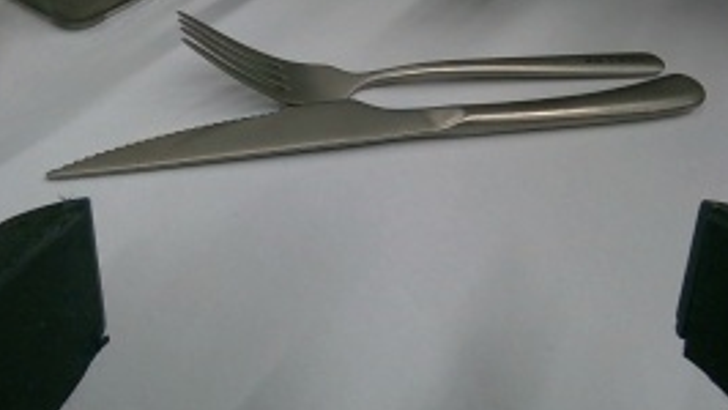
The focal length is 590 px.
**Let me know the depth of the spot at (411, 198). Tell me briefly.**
About 18.1 cm.

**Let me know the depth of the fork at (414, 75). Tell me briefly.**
About 21.6 cm.

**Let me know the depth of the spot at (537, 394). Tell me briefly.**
About 14.7 cm.

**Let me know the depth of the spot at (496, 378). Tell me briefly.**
About 14.8 cm.

